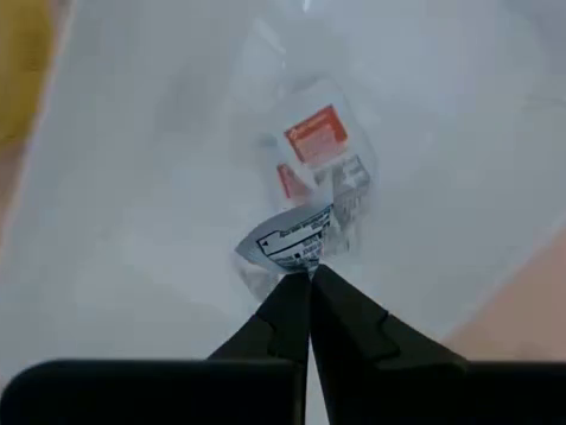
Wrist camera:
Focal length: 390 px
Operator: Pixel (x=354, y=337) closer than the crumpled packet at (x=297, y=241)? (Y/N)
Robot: Y
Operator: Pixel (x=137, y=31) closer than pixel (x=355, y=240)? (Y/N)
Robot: Y
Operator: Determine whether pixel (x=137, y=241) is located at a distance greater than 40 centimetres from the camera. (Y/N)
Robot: N
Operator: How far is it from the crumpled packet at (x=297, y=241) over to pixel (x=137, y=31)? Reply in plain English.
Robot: The distance separating the crumpled packet at (x=297, y=241) and pixel (x=137, y=31) is roughly 10.6 centimetres.
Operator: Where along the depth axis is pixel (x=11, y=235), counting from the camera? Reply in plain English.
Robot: The distance between the lens and pixel (x=11, y=235) is 18.4 centimetres.
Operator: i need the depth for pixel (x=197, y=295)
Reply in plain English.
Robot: From where the picture was taken, pixel (x=197, y=295) is about 19.2 centimetres away.
